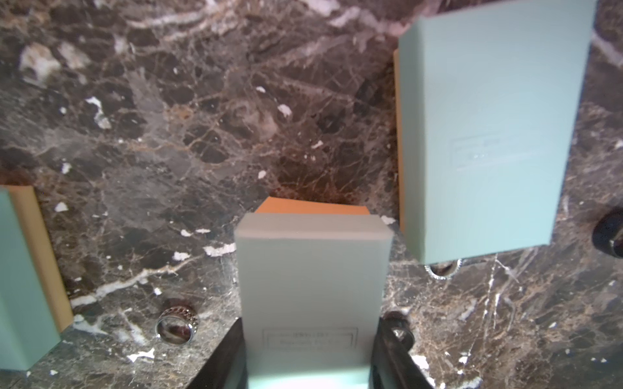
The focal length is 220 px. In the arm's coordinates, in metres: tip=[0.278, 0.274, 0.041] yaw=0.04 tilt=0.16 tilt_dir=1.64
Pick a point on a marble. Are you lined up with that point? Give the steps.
Marble: pixel (168, 135)
Spot straight below the gripper: (309, 324)
Offset right in the picture ≈ -0.064 m
Offset up in the picture ≈ 0.073 m
Picture right, in the arm's axes = (cos(yaw), sin(yaw)) = (cos(0.04), sin(0.04)) = (0.999, 0.040)
Picture up, in the arm's axes = (-sin(yaw), cos(yaw)) = (-0.040, 0.999)
Move = offset right × picture right + offset up × picture up = -0.064 × (0.999, 0.040) + 0.073 × (-0.040, 0.999) = (-0.067, 0.070) m
New position = tip + move = (0.278, 0.274) + (-0.067, 0.070) = (0.211, 0.344) m
Distance to move = √((-0.067)² + 0.070²) = 0.097 m
Lined up (within 0.02 m)? 0.097 ≥ 0.02, so no
